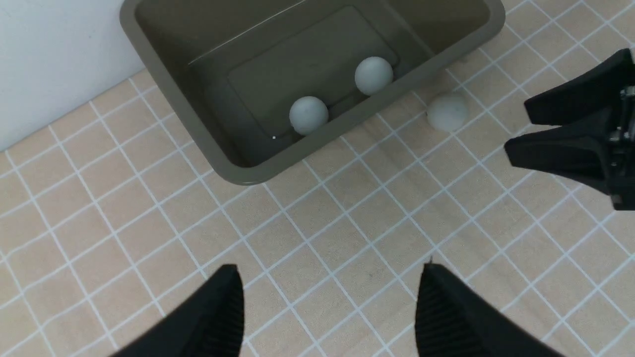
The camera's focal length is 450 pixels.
distance from the spot at pixel (443, 123) to the box near (247, 173) is roughly 20.9 centimetres
Of the spot at pixel (15, 39) and the spot at pixel (599, 69), the one with the larger depth is the spot at pixel (15, 39).
Taking depth into account, the spot at pixel (599, 69) and the spot at pixel (15, 39) are 46.7 centimetres apart.
The box near (247, 173) sits 36.3 centimetres from the camera.
The vector from the spot at pixel (454, 29) to the spot at pixel (21, 139) has a length of 46.8 centimetres.
